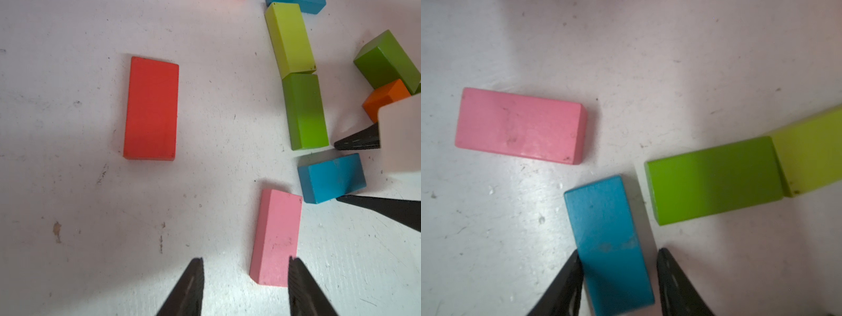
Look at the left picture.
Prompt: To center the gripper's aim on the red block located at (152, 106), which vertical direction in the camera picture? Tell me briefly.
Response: Up.

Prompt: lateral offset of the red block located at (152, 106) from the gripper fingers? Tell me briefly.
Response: Looks like 0.058 meters left.

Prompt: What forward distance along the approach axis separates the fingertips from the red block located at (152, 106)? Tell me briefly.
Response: Close to 0.073 meters.

